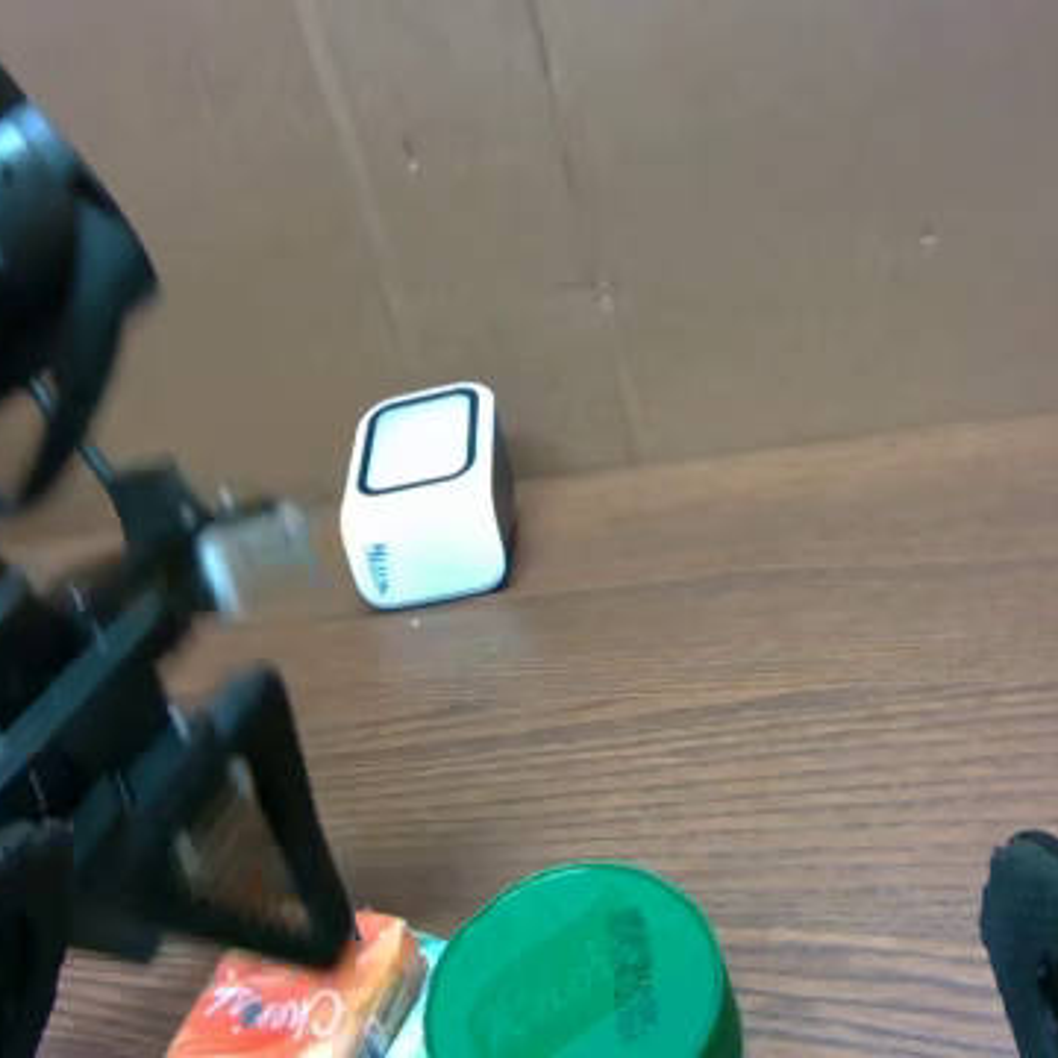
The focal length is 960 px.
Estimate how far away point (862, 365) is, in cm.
57.9
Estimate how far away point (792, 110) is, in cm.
52.2
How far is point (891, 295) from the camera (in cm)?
55.4
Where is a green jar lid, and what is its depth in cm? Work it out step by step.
Pixel: (580, 974)
Endpoints: (442, 961), (721, 961)
Apparent span = 721 - 442 = 279 px
Real span ~ 6.2 cm
Distance from the camera = focal length * real span / apparent span = 960 * 6.2 / 279 = 21.3 cm
